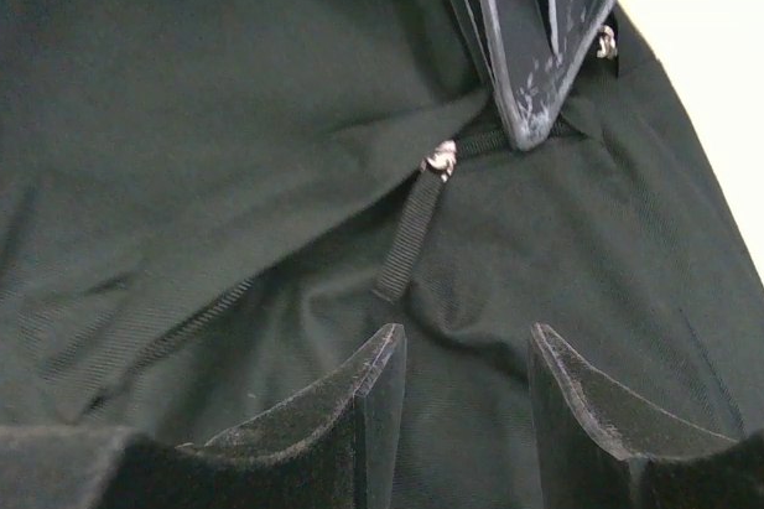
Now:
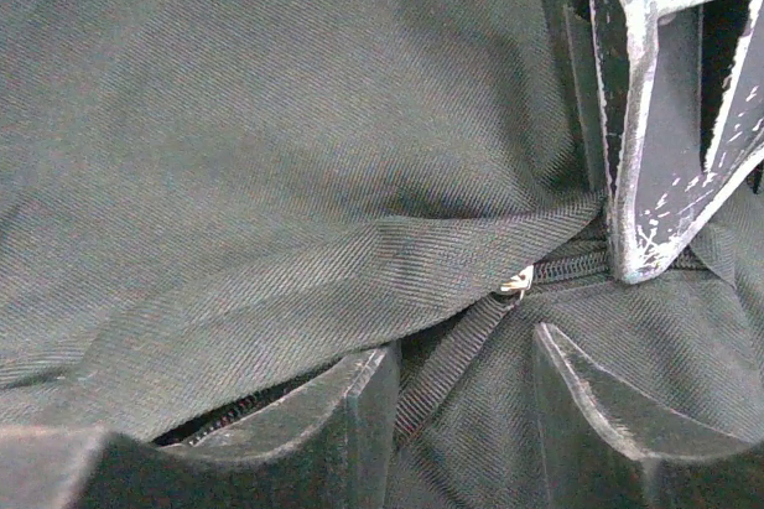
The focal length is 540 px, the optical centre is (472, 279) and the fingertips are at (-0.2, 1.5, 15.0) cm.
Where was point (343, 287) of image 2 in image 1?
[322, 181]
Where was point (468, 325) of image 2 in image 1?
[420, 196]
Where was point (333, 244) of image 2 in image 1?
[308, 154]
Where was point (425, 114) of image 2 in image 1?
[354, 55]
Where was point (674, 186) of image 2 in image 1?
[536, 69]
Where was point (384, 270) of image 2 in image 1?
[348, 164]
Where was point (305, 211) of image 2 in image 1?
[283, 136]
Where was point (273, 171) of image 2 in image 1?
[253, 114]
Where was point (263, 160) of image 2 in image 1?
[244, 107]
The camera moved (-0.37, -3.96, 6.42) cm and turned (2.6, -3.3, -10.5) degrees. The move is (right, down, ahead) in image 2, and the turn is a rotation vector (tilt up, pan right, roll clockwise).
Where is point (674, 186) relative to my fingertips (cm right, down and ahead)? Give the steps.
Same point in image 1: (536, 69)
Lens distortion: small
Corrected for the turn = (536, 69) rotated by (-2.6, 3.3, 10.5) degrees = (601, 112)
Parallax in y = 112 - 186 = -74 px
Pixels from centre = 112 - 279 = -167 px
Depth = (focal length * move down - pixels from centre * move ahead) / parallax = (540 * (-3.96) - (-167) * 6.42) / (-74) = (-2138.4 - (-1072.14)) / (-74) = -1066.26 / (-74) = 14.4 cm
Right of the camera = (x - centre x) * depth / focal length = (674 - 472) * 14.4 / 540 = 5.4 cm
Down from the camera = (y - centre y) * depth / focal length = (186 - 279) * 14.4 / 540 = -2.5 cm
Offset = (right, down, depth) - fingertips = (5.4, -2.5, 14.4) - (-0.2, 1.5, 15.0) = (5.6, -4.0, -0.6) cm
If I closed now, would that point be between the fingertips? no
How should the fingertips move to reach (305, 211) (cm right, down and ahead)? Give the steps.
Same point in image 1: (283, 136)
Lens distortion: small
Corrected for the turn = (283, 136) rotated by (-2.6, 3.3, 10.5) degrees = (345, 136)
Parallax in y = 136 - 211 = -75 px
Pixels from centre = 136 - 279 = -143 px
Depth = (focal length * move down - pixels from centre * move ahead) / parallax = (540 * (-3.96) - (-143) * 6.42) / (-75) = (-2138.4 - (-918.06)) / (-75) = -1220.34 / (-75) = 16.3 cm
Right of the camera = (x - centre x) * depth / focal length = (305 - 472) * 16.3 / 540 = -5.0 cm
Down from the camera = (y - centre y) * depth / focal length = (211 - 279) * 16.3 / 540 = -2.1 cm
Offset = (right, down, depth) - fingertips = (-5.0, -2.1, 16.3) - (-0.2, 1.5, 15.0) = (-4.8, -3.6, 1.3) cm
If I closed now, would that point be between the fingertips? no
